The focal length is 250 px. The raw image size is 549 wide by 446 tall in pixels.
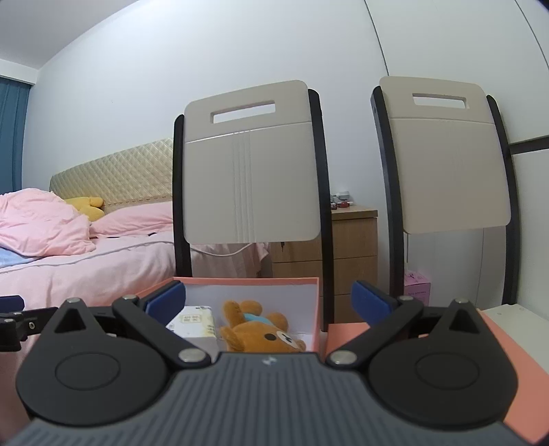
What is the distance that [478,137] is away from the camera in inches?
15.56

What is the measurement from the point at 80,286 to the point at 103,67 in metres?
2.135

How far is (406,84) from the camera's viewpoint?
0.434m

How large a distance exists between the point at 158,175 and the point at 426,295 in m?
1.509

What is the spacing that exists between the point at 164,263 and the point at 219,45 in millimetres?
1482

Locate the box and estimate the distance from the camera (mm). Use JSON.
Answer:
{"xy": [253, 281], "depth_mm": 471}

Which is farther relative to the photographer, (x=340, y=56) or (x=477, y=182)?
(x=340, y=56)

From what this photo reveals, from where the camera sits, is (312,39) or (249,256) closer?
(249,256)

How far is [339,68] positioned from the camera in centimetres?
123.9

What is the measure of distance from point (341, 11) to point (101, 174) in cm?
191.7

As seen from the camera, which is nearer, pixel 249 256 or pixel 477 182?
pixel 477 182

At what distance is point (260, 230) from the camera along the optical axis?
0.504m

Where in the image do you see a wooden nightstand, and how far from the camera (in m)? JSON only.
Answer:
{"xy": [353, 247], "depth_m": 0.902}

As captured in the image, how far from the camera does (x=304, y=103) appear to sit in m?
0.483

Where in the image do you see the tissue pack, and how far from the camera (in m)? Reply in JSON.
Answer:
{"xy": [194, 326], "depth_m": 0.379}

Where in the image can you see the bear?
(261,331)

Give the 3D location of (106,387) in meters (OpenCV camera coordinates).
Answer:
(-0.035, 0.036, 0.039)

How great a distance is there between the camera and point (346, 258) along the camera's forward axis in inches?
35.80

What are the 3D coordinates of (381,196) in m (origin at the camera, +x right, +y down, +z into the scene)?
(0.606, -0.132, 1.265)

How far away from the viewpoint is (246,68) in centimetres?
133.6

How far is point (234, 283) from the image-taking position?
1.574 feet
